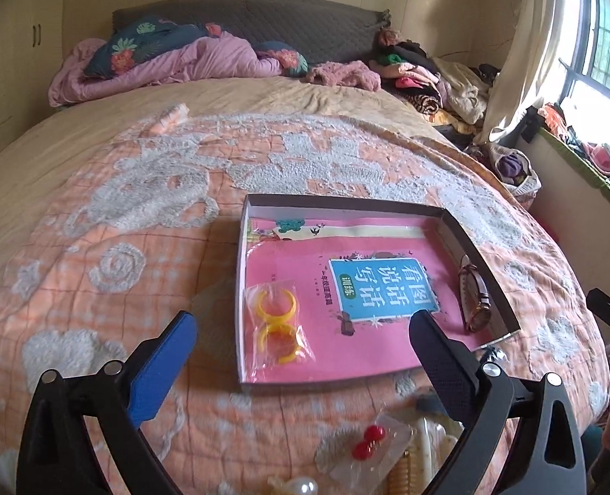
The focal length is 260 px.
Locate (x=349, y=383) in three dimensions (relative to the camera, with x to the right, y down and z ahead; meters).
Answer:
(0.039, 0.117, 0.203)

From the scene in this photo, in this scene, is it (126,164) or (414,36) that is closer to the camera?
(126,164)

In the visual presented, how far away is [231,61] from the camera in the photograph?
1.055 metres

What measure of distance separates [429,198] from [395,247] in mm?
193

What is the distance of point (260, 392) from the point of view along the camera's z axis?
18.7 centimetres

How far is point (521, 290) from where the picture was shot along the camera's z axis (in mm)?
307

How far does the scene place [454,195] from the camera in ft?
1.617

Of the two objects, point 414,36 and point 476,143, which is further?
point 414,36

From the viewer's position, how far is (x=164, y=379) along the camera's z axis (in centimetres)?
7.3

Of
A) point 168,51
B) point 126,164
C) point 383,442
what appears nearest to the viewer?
point 383,442

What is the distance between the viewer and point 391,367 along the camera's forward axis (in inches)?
8.58

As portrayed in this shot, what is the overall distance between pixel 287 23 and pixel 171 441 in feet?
6.905

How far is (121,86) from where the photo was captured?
2.920 feet

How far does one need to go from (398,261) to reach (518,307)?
211mm

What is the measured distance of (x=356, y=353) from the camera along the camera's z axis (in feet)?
0.740

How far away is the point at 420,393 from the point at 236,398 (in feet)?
0.545

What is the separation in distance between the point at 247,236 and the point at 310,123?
18.27 inches

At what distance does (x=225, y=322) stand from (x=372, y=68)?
78.43 inches

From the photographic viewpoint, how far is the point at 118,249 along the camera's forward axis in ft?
0.843

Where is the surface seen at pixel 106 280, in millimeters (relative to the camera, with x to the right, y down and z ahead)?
(-224, 38, 233)

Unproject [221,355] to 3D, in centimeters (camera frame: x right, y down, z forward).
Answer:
(-7.2, 9.4, 20.6)

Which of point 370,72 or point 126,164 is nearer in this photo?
point 126,164

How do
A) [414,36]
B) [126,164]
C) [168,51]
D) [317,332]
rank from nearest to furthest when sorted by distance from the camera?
[317,332] < [126,164] < [168,51] < [414,36]
